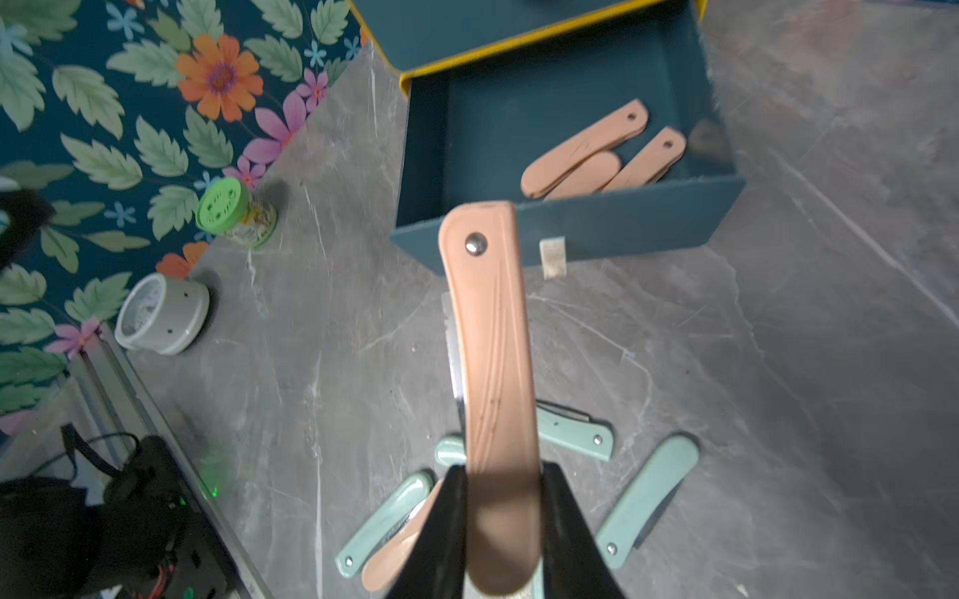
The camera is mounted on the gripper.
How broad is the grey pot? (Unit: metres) 0.09m
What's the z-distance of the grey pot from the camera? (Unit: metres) 0.37m
